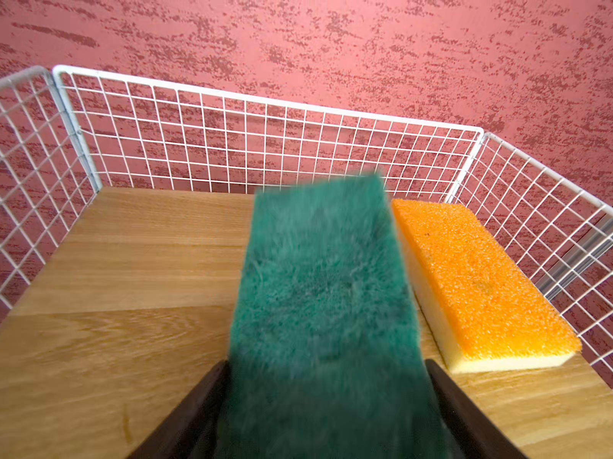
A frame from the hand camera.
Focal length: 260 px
The orange sponge at [481, 286] or point [501, 187]: which one is farther away from the camera?

Point [501, 187]

is point [44, 367] more distant from the lens than point [568, 255]
Yes or no?

No

What's the z-distance of point [427, 85] from the camera? [cm]

29.1 centimeters

farther from camera: point [94, 210] or point [523, 298]?

Point [94, 210]

Estimate, in the real 3D scene, the distance from the orange sponge at [481, 286] to point [501, 187]. [cm]

34.5 centimeters

Estimate the distance between the camera and point [59, 31]. [cm]

25.5 centimeters

need distance point [427, 85] to point [44, 367]
[cm]

36.7 centimeters

Judging from the image, how far is point [568, 255] from point [94, 210]? [cm]

76.7 centimeters

